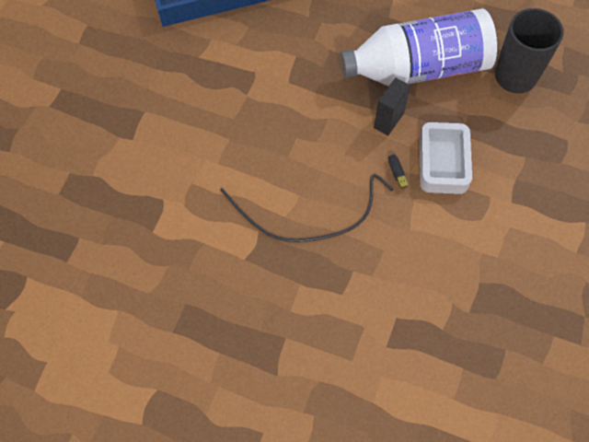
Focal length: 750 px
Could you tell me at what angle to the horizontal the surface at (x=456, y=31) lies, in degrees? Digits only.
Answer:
11
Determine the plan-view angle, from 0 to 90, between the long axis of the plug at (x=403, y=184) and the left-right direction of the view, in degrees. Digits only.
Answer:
73
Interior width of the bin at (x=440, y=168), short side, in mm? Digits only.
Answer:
37
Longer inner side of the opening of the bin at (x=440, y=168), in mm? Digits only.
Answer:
61
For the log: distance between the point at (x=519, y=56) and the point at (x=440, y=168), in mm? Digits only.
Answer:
145
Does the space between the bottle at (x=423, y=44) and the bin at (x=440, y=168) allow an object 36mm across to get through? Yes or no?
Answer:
Yes.
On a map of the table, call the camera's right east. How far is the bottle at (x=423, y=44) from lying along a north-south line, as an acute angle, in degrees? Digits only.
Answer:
79
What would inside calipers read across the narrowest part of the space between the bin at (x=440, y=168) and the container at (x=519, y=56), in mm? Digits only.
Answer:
80
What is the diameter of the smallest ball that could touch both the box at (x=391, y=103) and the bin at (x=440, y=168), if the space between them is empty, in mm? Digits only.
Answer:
30
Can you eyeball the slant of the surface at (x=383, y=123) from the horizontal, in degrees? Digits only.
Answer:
90
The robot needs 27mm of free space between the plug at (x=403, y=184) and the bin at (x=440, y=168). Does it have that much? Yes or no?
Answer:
No.
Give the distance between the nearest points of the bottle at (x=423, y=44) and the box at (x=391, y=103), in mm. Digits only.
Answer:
10
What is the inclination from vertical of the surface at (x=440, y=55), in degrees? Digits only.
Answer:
40
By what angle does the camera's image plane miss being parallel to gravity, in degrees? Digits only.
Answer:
66
